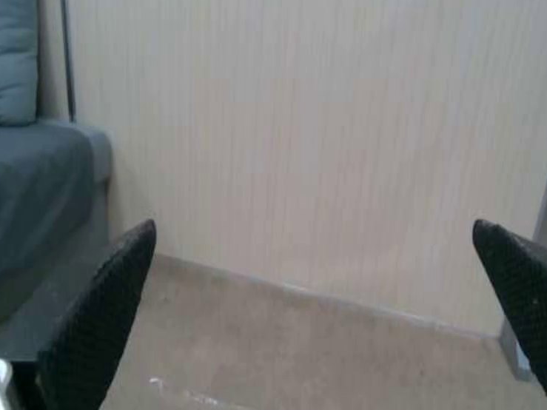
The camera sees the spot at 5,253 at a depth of 77 centimeters.
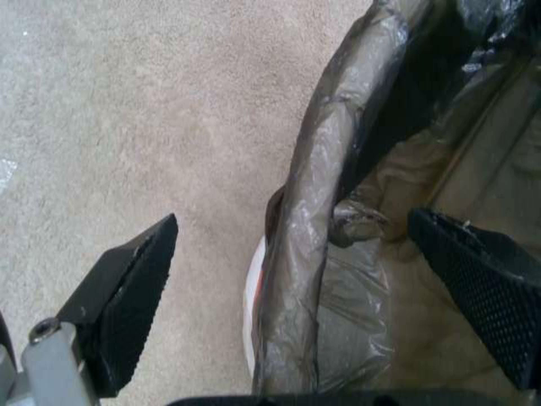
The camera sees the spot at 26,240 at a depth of 28 centimeters.
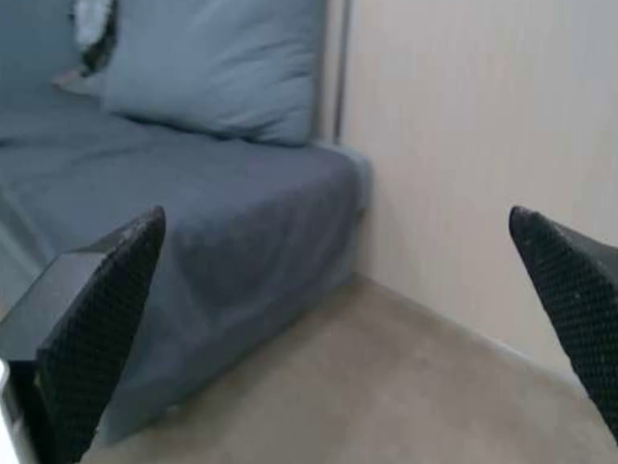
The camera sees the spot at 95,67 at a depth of 150 centimeters.
